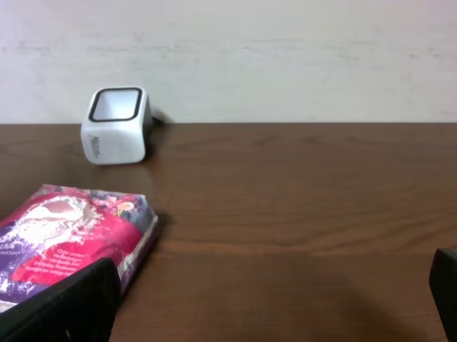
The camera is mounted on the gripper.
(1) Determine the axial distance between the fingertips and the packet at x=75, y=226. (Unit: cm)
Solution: 14.3 centimeters.
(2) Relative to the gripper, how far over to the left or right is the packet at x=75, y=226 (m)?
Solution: Left by 0.164 meters.
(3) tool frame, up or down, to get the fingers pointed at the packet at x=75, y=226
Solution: Down.
